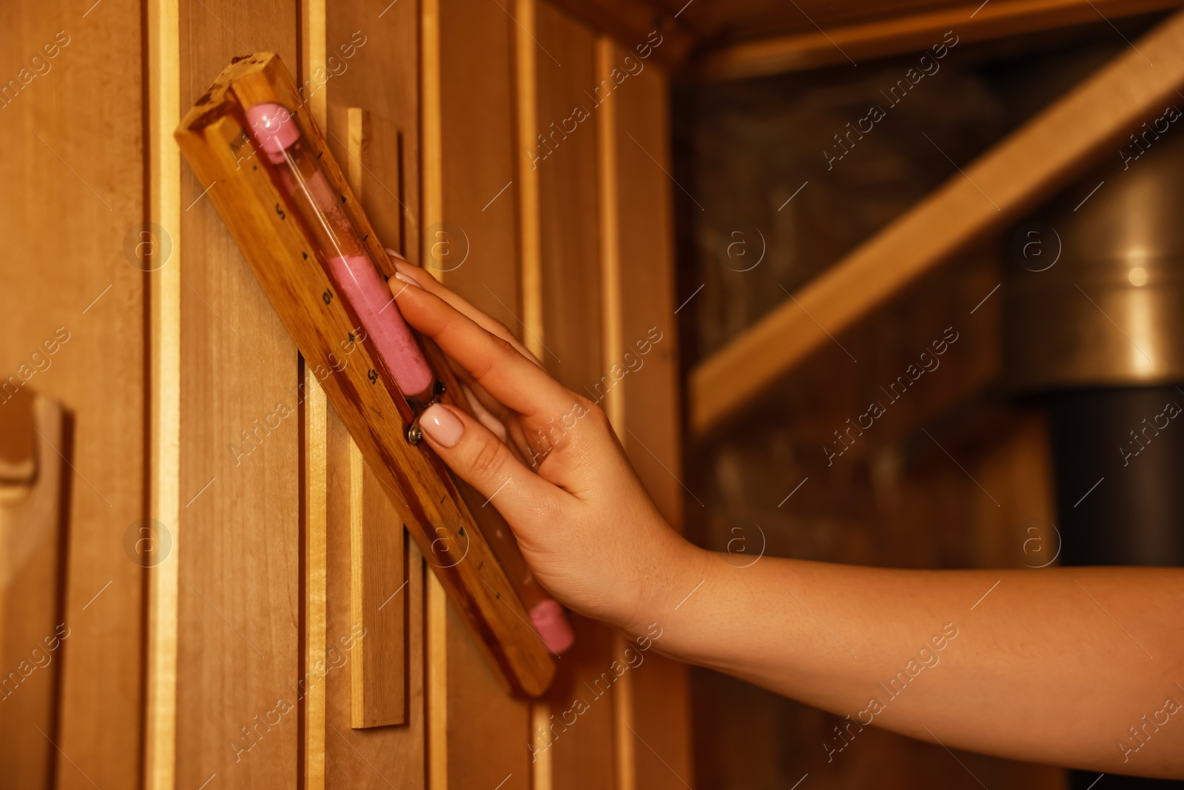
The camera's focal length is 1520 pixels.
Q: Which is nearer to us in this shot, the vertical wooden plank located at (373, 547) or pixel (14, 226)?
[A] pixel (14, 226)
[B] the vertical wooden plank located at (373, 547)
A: [A] pixel (14, 226)
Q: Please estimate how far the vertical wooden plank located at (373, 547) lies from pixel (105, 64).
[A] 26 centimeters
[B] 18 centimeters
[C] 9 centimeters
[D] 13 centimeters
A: [A] 26 centimeters
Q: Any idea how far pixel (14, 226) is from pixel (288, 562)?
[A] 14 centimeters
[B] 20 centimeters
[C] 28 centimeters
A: [B] 20 centimeters
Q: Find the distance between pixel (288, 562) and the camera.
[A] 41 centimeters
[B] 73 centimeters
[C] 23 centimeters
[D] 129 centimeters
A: [B] 73 centimeters
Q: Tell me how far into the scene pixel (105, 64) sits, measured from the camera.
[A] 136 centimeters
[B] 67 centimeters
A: [B] 67 centimeters
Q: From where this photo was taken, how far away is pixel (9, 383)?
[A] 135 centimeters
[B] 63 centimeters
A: [B] 63 centimeters
